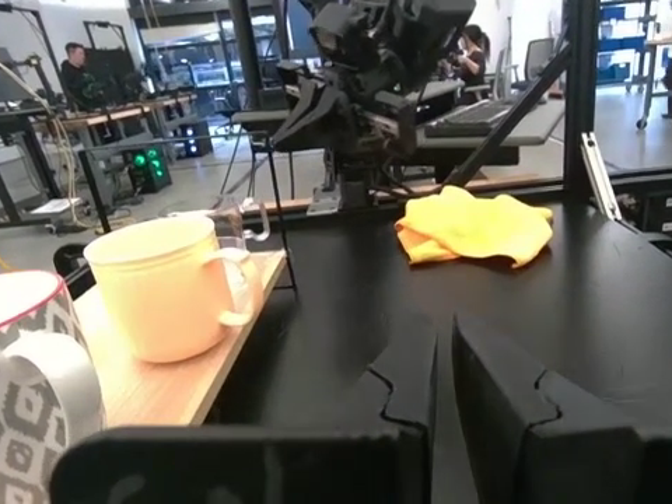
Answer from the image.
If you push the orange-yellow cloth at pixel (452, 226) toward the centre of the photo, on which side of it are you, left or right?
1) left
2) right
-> 2) right
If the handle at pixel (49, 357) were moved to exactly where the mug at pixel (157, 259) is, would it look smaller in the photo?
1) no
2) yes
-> 2) yes
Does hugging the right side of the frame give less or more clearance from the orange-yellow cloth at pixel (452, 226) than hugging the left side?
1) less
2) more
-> 1) less
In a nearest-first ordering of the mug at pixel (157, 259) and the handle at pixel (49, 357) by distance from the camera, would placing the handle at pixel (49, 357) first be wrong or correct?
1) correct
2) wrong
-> 1) correct
